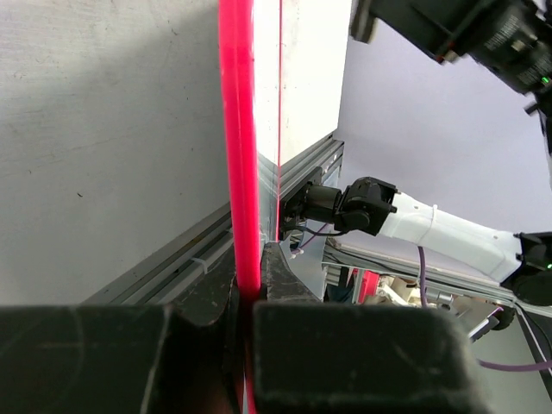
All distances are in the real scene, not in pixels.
Q1. Distance from the spot at (373, 54) to the spot at (297, 259)?
A1. 462 mm

Q2. Distance from the spot at (194, 221) to the spot at (59, 287)?
A2. 129 mm

Q3. Distance from the spot at (29, 15) to the spot at (151, 59)?
A3. 76 mm

Q4. For this image, determine the depth of the spot at (373, 54).
A4. 717 mm

Q5. What's the z-distance of the spot at (297, 259) from the camera?
A5. 665 mm

Q6. The spot at (385, 287) further away than the spot at (59, 287)?
A6. yes

Q7. The spot at (194, 221) and the spot at (151, 59): which of them is farther from the lens?
A7. the spot at (194, 221)

